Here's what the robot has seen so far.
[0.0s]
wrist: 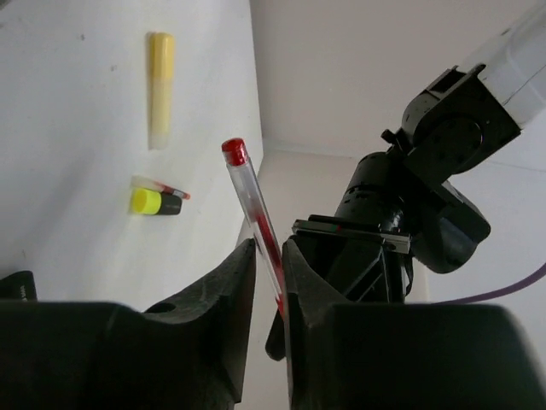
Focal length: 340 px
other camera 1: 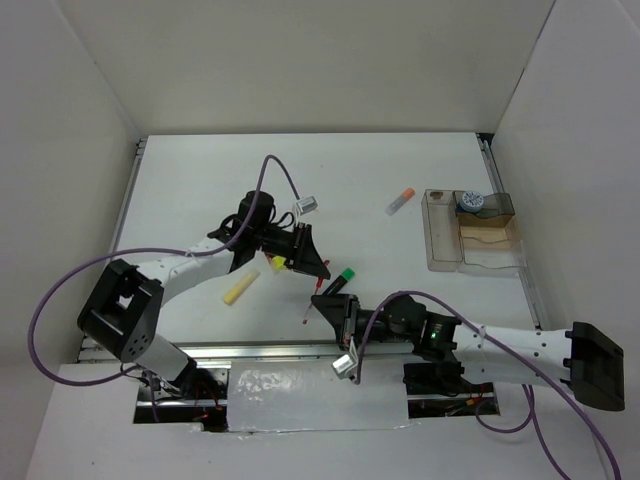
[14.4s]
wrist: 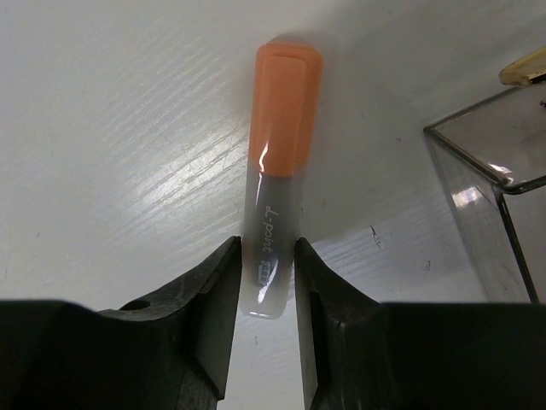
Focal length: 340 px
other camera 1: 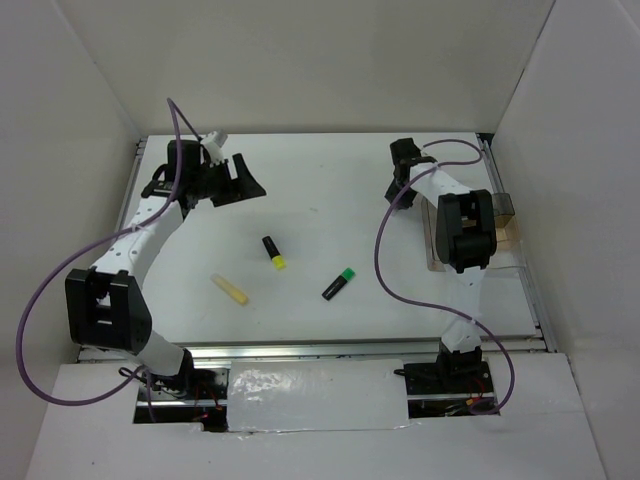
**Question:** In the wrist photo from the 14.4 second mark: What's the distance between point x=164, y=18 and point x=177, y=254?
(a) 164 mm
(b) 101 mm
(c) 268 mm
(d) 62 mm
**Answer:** (b)

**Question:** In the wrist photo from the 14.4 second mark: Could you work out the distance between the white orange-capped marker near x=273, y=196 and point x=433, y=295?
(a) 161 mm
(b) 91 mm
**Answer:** (b)

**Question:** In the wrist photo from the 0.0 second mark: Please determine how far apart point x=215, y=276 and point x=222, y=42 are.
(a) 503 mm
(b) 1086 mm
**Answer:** (a)

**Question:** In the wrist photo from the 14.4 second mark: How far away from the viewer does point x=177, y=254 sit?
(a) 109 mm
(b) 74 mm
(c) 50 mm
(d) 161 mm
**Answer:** (d)

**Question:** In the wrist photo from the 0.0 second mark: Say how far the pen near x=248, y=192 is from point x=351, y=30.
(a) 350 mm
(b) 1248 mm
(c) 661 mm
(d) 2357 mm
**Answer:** (c)

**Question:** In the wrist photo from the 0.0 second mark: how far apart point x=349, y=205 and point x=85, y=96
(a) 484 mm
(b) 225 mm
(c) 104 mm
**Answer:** (b)

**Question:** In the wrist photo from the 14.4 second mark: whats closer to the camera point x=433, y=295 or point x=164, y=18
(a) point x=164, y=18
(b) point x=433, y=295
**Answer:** (a)

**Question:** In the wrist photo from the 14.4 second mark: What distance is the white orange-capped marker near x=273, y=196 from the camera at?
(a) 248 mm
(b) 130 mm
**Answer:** (b)

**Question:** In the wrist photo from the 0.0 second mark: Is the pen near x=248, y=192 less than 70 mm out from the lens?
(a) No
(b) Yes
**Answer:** (a)

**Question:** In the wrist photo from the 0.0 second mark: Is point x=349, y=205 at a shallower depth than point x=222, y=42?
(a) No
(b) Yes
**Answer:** (b)

